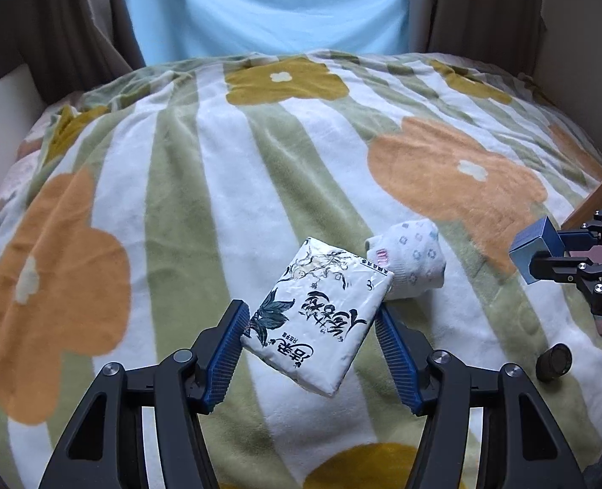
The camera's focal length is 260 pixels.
Query: depth from camera for the spot at (136, 208)
Measure in inches. A rough figure will do.
Result: 9
Query: Can you tell me whether the bed at (211, 159) or the white tissue pack at (319, 314) is closer to the camera?
Result: white tissue pack
Query: Figure out whether the spot at (114, 205) or the spot at (285, 404) is nearer the camera.
Result: spot at (285, 404)
Query: Less than 5.3in between the lens and the spot at (258, 169)? Yes or no?
Result: No
Query: Give me the range from the camera to the spot at (107, 174). Measure in inches. A rough figure will do.
Result: 9
Query: Compare the depth of the spot at (306, 82) and the spot at (443, 277). Which is farther?
Result: spot at (306, 82)
